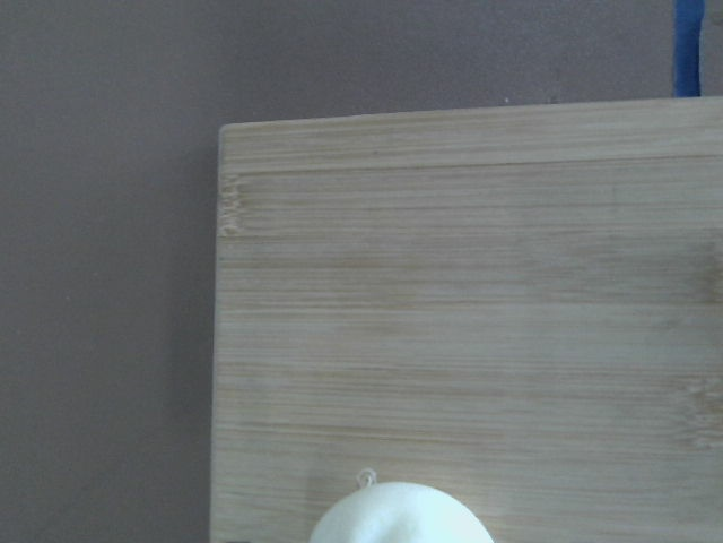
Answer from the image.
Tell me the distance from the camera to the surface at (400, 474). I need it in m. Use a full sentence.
The surface at (400, 474) appears at a camera distance of 0.173 metres.
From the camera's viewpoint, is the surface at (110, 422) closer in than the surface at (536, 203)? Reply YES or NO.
NO
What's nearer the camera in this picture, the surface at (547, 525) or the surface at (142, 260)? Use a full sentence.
Comparing the surface at (547, 525) and the surface at (142, 260), the smaller distance from the camera belongs to the surface at (547, 525).
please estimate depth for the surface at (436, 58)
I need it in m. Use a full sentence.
By my estimate, the surface at (436, 58) is 0.196 metres from the camera.
